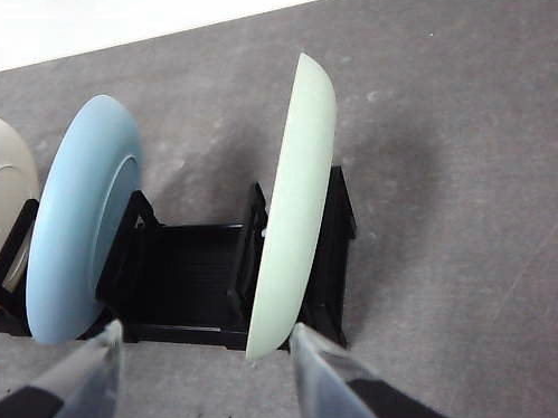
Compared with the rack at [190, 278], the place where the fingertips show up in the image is lower.
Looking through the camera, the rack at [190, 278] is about 45 cm away.
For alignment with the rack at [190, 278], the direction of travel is left.
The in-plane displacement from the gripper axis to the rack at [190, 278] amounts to 2 cm to the left and 12 cm down.
